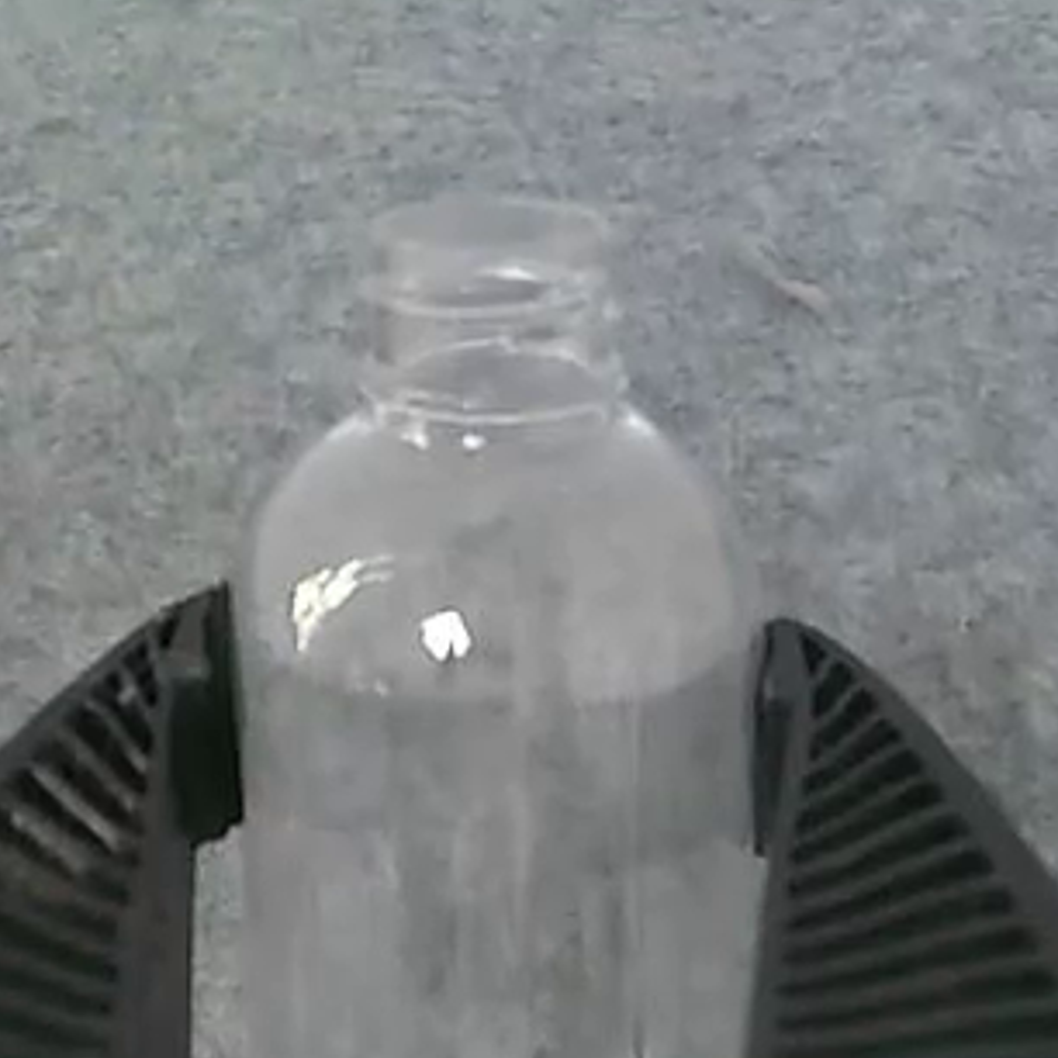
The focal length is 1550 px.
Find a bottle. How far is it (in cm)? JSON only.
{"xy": [548, 672], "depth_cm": 12.6}
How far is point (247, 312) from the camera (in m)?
0.350
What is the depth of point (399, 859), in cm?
12.9
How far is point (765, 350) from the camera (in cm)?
33.3
